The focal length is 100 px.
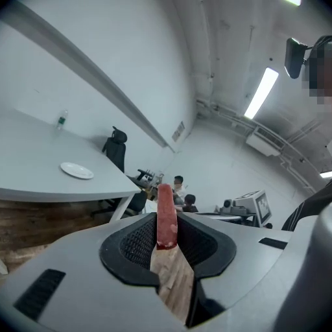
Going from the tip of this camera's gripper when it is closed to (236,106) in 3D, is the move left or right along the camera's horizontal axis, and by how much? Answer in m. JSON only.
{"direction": "right", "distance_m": 1.753}

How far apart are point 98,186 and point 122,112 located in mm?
1230

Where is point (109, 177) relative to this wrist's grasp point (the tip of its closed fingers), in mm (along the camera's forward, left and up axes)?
(474, 375, -26)

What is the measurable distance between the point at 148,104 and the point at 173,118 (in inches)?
35.67

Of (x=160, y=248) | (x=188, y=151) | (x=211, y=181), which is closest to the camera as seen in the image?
(x=160, y=248)

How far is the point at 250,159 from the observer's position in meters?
2.47

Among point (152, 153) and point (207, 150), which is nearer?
point (152, 153)

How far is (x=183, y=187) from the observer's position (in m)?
2.50

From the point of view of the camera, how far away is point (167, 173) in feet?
10.38

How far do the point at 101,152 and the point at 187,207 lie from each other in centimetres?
158.0

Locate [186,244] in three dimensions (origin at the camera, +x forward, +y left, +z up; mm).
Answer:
(79, -20, -76)

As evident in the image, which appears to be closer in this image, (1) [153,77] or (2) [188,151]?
(1) [153,77]

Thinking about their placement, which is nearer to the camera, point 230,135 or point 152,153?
point 152,153

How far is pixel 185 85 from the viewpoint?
5.732 ft

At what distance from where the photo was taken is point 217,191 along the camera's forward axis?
261.9 cm

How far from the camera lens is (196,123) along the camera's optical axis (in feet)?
10.51

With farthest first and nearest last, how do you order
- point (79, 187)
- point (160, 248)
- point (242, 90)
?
point (242, 90)
point (79, 187)
point (160, 248)

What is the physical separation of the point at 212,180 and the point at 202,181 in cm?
28.9

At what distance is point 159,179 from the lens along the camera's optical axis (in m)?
2.72

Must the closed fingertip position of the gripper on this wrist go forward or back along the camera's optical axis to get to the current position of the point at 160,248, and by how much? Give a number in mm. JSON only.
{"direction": "back", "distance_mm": 30}

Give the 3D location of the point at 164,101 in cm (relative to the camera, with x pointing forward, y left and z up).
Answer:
(158.2, 2.4, 116.4)

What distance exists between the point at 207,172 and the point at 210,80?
2.33 meters

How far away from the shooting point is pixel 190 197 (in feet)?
5.80

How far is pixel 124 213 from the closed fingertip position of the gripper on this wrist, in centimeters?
150.7

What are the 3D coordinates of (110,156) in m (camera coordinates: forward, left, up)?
(0.981, 0.613, 0.103)

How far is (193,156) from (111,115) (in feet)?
8.28

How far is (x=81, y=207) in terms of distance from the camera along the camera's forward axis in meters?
0.93
